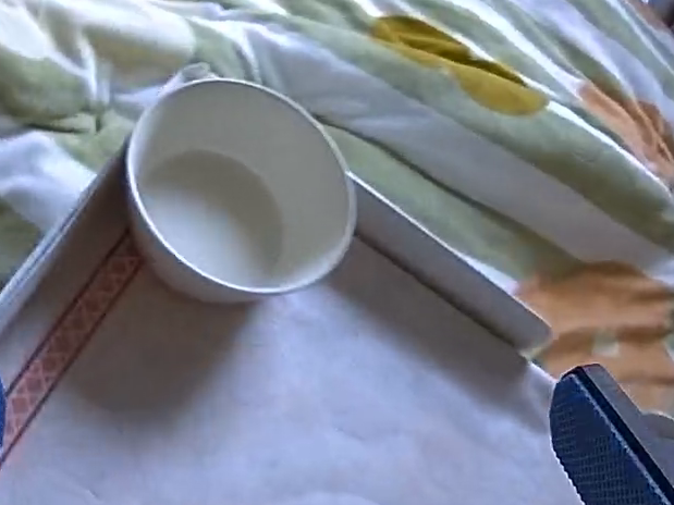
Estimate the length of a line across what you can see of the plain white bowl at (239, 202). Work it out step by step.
True size ≈ 11.3 cm
Edges: (213, 78), (265, 297)
Size in the image = √((265 − 213)² + (297 − 78)²) = 225 px
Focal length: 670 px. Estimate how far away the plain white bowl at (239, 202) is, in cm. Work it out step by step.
Distance from the camera = focal length × true size ÷ size in the image = 670 × 11.3 ÷ 225 = 33.6 cm
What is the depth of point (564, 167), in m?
0.67
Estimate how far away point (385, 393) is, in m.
0.34
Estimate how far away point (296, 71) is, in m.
0.65
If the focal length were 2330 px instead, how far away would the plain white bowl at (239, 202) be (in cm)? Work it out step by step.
Distance from the camera = focal length × true size ÷ size in the image = 2330 × 11.3 ÷ 225 = 117.0 cm
